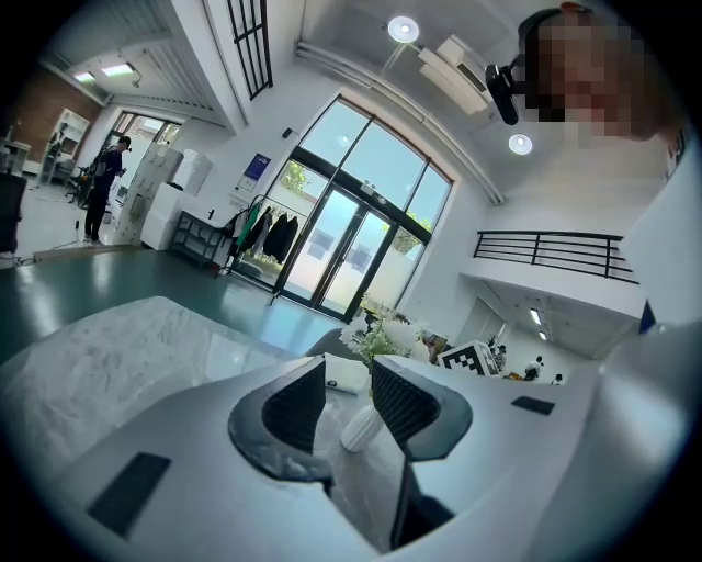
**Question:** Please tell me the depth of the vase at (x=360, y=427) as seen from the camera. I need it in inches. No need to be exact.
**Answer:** Approximately 10 inches

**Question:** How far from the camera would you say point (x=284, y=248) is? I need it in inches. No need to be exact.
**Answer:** Approximately 97 inches

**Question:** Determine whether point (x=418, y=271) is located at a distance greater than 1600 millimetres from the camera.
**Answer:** Yes

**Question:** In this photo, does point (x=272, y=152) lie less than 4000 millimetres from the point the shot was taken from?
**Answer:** Yes

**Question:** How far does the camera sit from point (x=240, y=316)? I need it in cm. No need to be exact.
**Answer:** Approximately 181 centimetres

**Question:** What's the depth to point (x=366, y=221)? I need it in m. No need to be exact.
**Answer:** Approximately 3.39 metres

